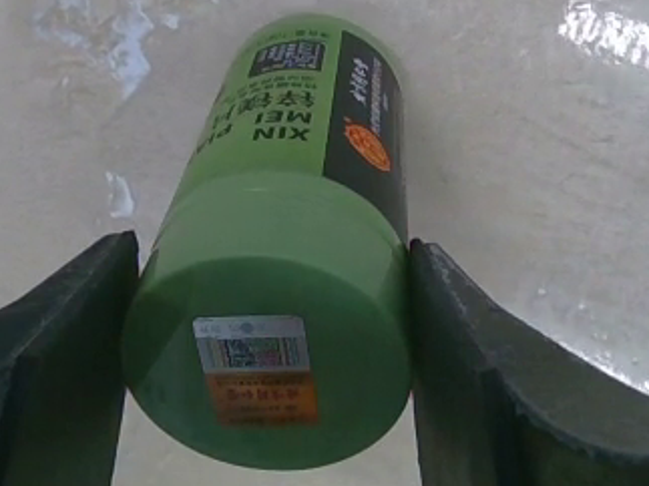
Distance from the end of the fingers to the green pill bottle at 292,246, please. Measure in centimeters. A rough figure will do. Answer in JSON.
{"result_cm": 3}
